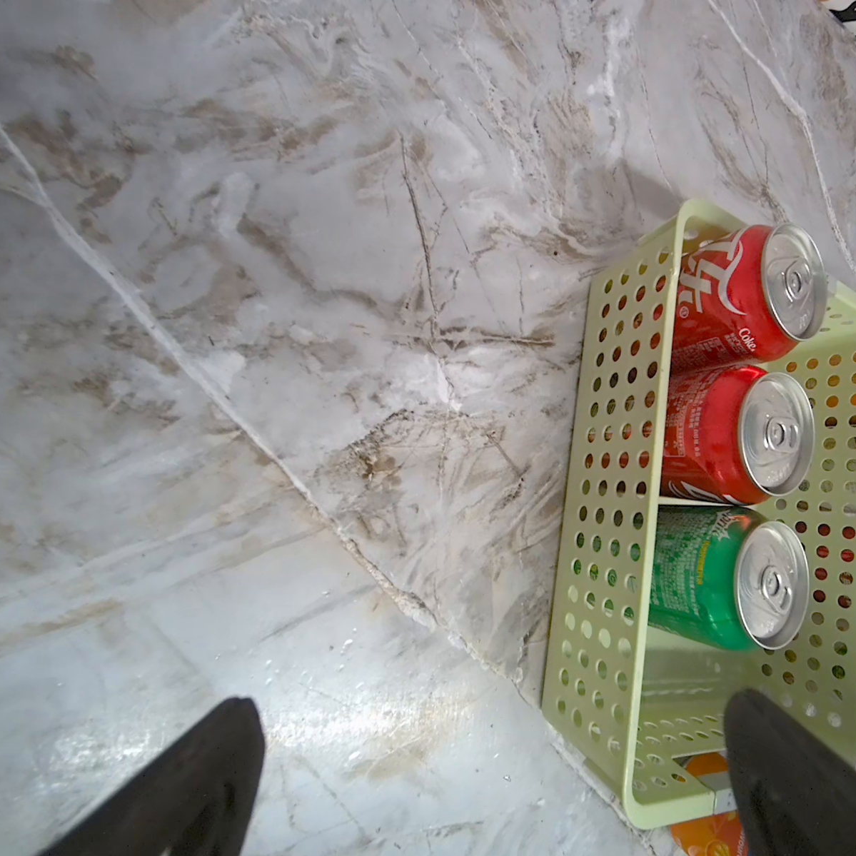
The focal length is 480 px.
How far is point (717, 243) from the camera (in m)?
0.245
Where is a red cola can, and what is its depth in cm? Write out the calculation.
Pixel: (754, 280)
Edge pixels: (677, 302), (827, 285)
Size in the image = sqrt((827 - 677)**2 + (302 - 285)**2) = 151 px
Actual size ~ 7.4 cm
Distance = focal length * actual size / size in the image = 480 * 7.4 / 151 = 23.5 cm
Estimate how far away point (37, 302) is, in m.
0.192
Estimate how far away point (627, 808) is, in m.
0.217
